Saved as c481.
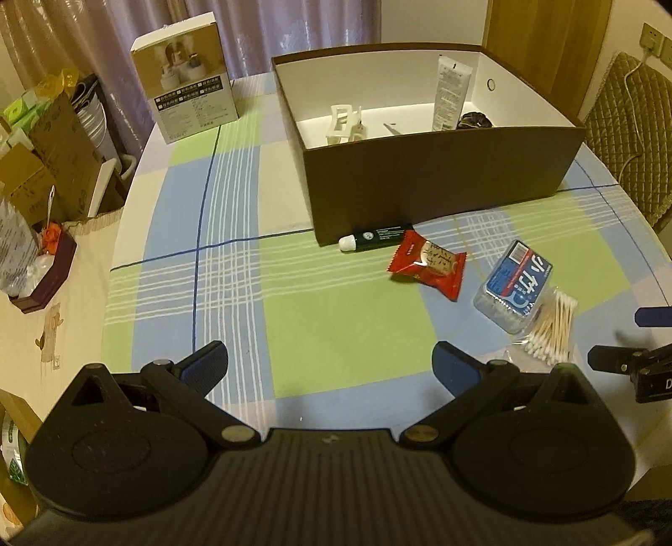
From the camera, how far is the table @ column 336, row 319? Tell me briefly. 276 mm or so.
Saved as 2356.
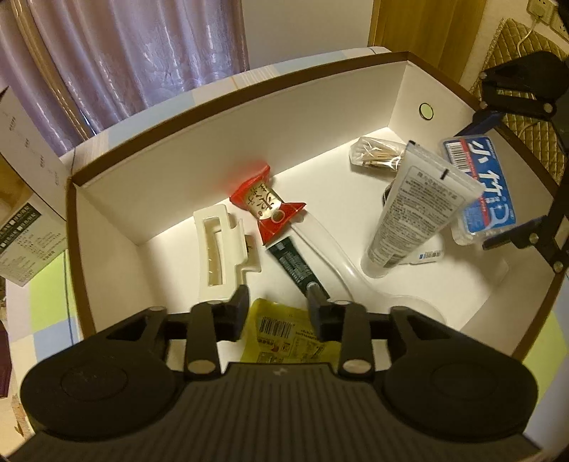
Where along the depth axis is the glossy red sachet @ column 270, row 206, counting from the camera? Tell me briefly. 229 mm from the camera.
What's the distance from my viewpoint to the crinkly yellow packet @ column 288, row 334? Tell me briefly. 193 mm, roughly.
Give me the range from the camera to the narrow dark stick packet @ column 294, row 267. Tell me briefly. Estimated at 223 mm.
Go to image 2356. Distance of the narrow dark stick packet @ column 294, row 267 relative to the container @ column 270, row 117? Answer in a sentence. My estimate is 127 mm.
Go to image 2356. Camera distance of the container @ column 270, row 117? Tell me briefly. Roughly 206 mm from the viewpoint.
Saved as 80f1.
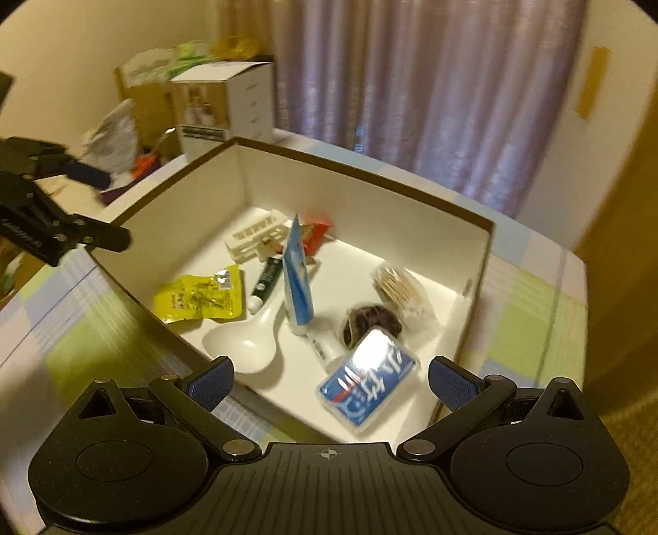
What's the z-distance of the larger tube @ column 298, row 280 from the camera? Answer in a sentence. It's roughly 247 mm from the lens.
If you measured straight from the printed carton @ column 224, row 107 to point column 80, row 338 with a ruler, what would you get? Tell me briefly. Straight line: 395 mm.
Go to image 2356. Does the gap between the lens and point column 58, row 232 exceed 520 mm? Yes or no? no
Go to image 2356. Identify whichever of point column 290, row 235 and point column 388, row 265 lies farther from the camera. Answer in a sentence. Point column 290, row 235 is further.
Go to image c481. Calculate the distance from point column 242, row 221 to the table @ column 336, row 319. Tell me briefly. approx 162 mm
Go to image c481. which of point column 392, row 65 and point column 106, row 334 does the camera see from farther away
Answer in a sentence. Point column 392, row 65 is more distant.
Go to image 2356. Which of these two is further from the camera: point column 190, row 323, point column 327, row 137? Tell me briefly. Point column 327, row 137.
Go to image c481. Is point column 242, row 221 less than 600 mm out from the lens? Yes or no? yes
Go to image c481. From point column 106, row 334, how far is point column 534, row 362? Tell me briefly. Close to 433 mm.
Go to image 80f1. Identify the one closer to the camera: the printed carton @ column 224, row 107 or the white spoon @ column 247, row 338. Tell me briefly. Looks like the white spoon.
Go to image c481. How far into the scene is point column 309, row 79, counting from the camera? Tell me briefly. Close to 389 mm.
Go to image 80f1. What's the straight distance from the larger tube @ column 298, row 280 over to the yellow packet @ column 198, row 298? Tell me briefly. Approximately 148 mm.
